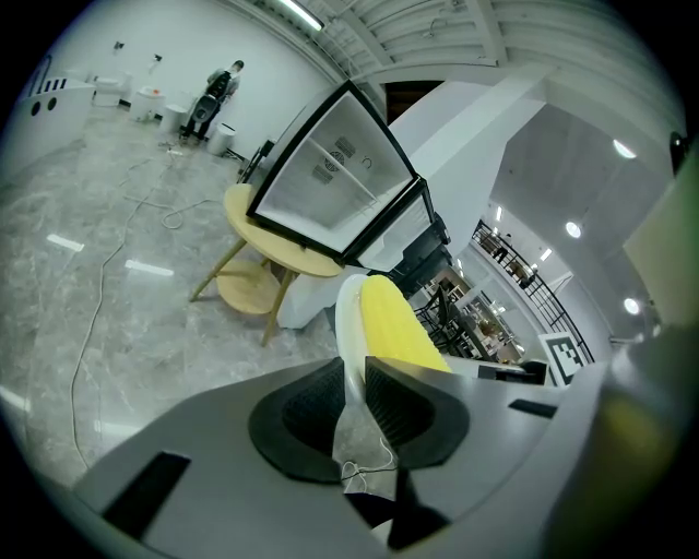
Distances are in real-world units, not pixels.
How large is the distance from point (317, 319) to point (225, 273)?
67.7 cm

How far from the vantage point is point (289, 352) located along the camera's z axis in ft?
3.417

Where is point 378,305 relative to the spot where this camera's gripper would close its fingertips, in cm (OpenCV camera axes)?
(1.5, -3.0, 2.6)

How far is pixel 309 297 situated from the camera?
0.992 metres

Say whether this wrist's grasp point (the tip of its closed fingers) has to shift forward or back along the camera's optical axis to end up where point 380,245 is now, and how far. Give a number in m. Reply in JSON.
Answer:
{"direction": "forward", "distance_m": 0.558}

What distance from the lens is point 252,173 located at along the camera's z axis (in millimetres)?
1364

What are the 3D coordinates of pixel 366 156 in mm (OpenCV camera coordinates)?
(67, -530, 625)

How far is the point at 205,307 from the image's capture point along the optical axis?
2.592 ft

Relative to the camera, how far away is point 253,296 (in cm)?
80.1

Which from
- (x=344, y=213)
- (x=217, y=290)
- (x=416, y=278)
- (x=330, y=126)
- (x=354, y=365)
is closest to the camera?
(x=354, y=365)

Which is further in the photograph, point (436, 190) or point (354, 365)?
point (436, 190)

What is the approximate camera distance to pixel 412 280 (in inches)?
79.00

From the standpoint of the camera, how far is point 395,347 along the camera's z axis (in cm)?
11.8

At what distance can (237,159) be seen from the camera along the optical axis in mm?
2653

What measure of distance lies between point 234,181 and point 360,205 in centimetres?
252.4

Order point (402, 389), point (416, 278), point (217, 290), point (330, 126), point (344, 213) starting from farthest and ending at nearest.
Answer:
point (416, 278) > point (217, 290) > point (344, 213) > point (330, 126) > point (402, 389)

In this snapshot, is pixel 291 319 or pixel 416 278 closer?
pixel 291 319

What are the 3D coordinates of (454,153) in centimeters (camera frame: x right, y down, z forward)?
(49.8, -59.9, 60.2)

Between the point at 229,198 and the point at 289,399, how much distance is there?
654mm

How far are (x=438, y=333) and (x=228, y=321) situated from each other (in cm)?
248.2

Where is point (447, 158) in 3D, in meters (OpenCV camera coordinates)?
(0.460, -0.571, 0.623)

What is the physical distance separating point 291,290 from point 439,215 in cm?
120.1

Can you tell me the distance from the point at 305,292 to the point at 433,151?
109.1 centimetres

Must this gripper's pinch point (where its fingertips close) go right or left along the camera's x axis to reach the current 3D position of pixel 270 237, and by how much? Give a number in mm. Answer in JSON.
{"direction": "left", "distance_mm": 269}

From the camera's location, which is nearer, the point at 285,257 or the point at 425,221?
the point at 285,257

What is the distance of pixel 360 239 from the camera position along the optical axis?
67.8 centimetres

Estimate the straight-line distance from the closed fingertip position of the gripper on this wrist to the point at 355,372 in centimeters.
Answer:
1.5
